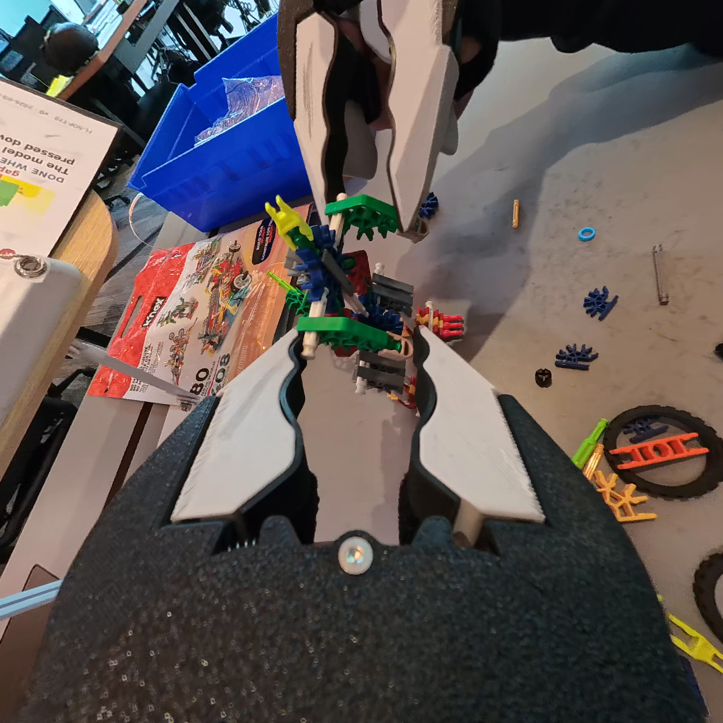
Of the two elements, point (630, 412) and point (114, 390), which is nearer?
point (630, 412)

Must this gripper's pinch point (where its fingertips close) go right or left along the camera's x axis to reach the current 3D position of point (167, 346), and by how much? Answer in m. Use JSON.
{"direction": "left", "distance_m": 0.247}

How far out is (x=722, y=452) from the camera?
0.141m

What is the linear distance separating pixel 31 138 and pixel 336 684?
291 millimetres

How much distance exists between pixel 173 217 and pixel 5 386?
518mm

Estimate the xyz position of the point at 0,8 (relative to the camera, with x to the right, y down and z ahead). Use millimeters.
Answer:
(-4335, -4231, 3639)

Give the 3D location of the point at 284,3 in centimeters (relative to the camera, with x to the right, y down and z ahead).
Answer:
(-3.8, -17.5, 14.8)

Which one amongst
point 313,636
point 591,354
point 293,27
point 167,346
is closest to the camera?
point 313,636

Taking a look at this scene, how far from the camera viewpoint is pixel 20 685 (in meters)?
0.291

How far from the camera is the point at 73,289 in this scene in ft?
0.546

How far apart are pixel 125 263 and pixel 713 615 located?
10.700ft

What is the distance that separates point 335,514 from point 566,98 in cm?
39.5

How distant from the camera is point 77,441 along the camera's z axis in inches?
16.15

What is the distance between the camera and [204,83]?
0.447m

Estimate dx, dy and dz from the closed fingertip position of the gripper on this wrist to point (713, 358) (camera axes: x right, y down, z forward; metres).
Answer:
(0.187, 0.014, 0.009)

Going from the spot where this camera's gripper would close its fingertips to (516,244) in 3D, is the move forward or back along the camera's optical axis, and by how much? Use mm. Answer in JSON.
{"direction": "forward", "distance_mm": 82}

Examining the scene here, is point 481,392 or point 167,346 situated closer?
point 481,392

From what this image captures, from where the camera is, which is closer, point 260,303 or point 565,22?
point 565,22

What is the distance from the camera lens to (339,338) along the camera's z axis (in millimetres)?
124

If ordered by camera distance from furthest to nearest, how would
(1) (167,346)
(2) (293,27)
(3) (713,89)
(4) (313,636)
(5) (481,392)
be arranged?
1. (1) (167,346)
2. (3) (713,89)
3. (2) (293,27)
4. (5) (481,392)
5. (4) (313,636)

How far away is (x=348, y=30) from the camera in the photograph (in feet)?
0.500

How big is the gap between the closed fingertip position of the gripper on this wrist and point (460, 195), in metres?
0.205

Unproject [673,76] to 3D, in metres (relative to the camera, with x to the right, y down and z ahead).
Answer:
(0.234, -0.214, 0.228)

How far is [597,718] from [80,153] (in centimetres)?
30.0

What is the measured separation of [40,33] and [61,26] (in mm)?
919

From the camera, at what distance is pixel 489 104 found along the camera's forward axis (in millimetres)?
302

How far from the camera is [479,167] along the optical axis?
0.278 meters
